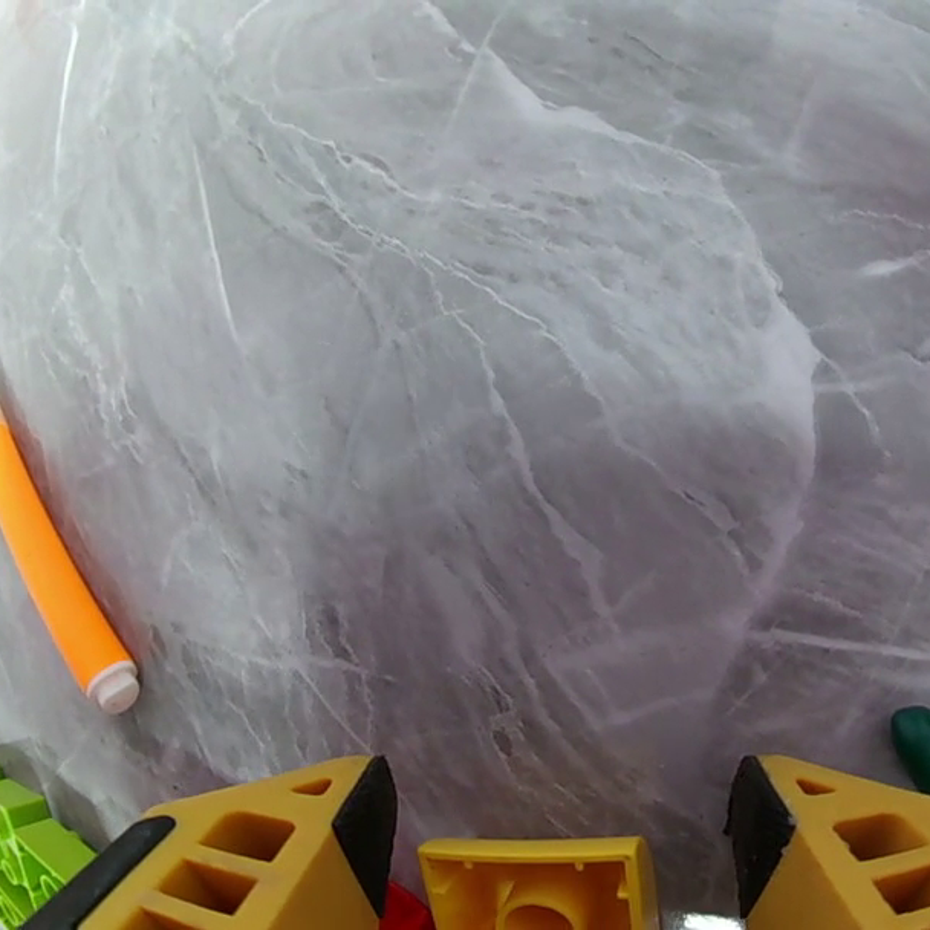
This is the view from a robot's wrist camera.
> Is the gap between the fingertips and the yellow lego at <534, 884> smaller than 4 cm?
Yes.
